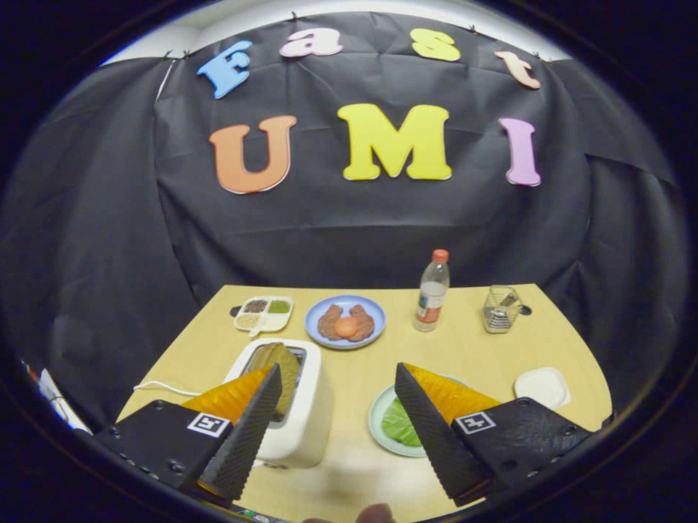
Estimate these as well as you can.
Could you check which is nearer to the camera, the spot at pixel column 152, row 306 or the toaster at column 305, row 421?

The toaster at column 305, row 421.

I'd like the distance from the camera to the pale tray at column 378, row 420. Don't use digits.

Twelve inches.

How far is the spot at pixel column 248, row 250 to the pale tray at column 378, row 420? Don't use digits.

Thirty inches.

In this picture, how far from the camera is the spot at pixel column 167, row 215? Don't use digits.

Twenty-eight inches.

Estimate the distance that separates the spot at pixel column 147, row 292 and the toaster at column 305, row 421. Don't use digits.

Thirty-three inches.

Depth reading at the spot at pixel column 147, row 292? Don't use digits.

Twenty-five inches.

